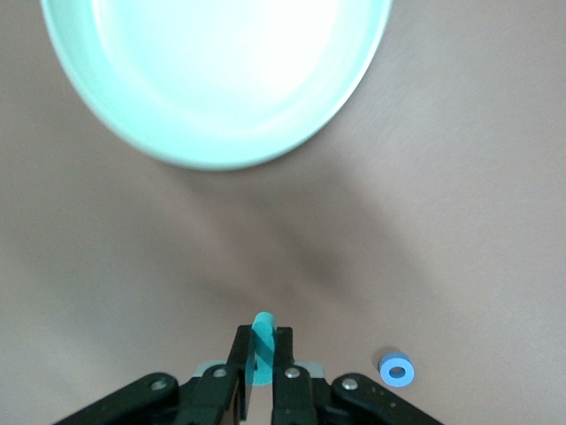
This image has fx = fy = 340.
What distance separates the green plate located at 133,133 from the camera? [millimetres] A rough figure will do. Tell me briefly. -> 211mm or so.
Length of the straight line joining the green plate located at 133,133 and pixel 284,243? [millimetres] A rough figure will do. Tell me briefly. -> 121mm or so.
Report the depth value at pixel 350,356. [millimetres] A rough figure will do. Answer in a sentence. -> Pixel 350,356 sits about 257mm away.
Please determine how far apart pixel 150,378 and pixel 350,356 are. [millimetres] A rough figure will do. Answer in a sentence. -> I'd say 181mm.
Nearer to camera: pixel 284,243, or pixel 150,378? Answer in a sentence. -> Pixel 150,378 is in front.
depth from camera for pixel 384,267
[millimetres] A rough figure will do. Answer in a sentence. -> I'd estimate 237mm.
Of pixel 104,139 and pixel 69,48, is the latter farther from the camera? Answer yes or no. -> no
Distance of pixel 361,75 from the lens? [millimetres] A rough figure will do. Answer in a sentence. -> It's about 185mm away.
